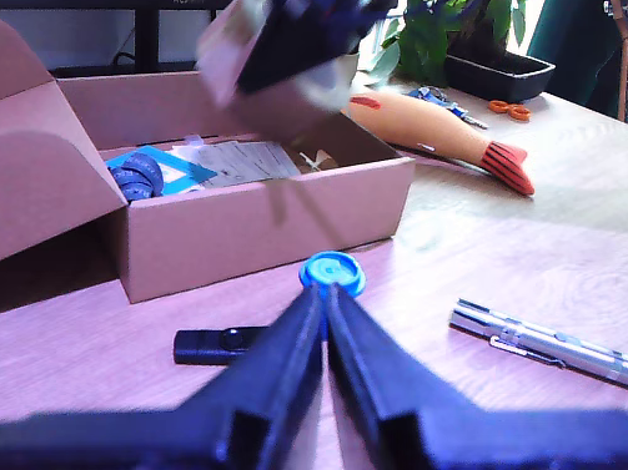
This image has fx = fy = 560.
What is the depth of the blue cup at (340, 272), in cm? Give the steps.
Actual size: about 3.5 cm
Endpoints: (302, 264), (364, 278)
Apparent size = sqrt((364 - 302)^2 + (278 - 264)^2) = 64 px
Distance from the camera = focal length * actual size / apparent size = 560 * 3.5 / 64 = 30.6 cm
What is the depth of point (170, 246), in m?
0.319
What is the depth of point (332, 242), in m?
0.391
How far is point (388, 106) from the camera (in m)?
0.567
